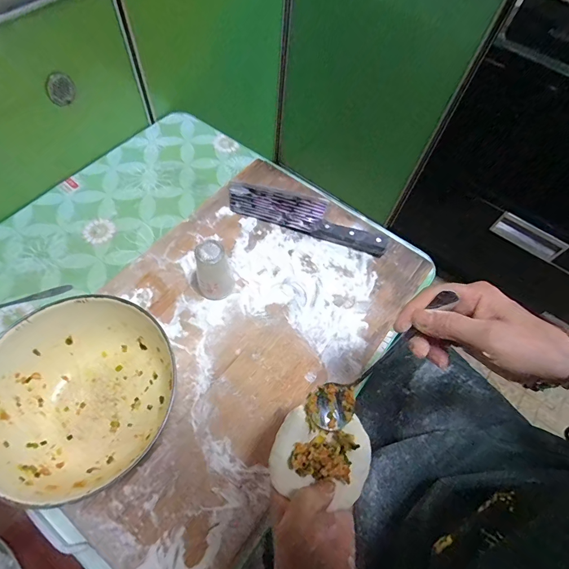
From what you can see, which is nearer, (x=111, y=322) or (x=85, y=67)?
(x=111, y=322)

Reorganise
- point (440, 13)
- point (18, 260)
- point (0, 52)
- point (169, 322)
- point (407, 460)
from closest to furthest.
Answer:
point (407, 460), point (169, 322), point (18, 260), point (0, 52), point (440, 13)

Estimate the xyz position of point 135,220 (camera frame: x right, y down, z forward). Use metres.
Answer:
(-0.248, -0.105, 0.573)

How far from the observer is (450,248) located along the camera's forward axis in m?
1.056

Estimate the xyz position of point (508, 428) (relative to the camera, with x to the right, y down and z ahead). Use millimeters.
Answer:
(262, 169, 408)

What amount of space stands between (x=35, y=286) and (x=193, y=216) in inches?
10.09

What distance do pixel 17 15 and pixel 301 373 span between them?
820mm

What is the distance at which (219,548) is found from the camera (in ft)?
1.155

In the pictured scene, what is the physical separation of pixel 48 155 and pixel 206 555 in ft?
2.598

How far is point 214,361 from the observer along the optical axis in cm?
45.0

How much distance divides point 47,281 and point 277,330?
35.3 centimetres

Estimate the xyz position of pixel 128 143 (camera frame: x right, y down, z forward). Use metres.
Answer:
(-0.303, -0.272, 0.672)

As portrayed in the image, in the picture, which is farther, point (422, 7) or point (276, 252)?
point (422, 7)

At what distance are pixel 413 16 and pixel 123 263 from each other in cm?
77.4

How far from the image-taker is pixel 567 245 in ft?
2.641

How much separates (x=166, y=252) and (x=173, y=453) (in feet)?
0.930

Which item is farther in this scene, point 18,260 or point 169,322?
point 18,260

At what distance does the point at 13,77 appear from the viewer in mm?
660

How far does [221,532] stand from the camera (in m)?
0.359

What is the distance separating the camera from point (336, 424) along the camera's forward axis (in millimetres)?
303

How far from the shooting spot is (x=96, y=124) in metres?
0.741

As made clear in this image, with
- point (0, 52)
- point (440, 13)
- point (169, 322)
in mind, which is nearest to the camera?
point (169, 322)

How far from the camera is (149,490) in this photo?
1.226 feet
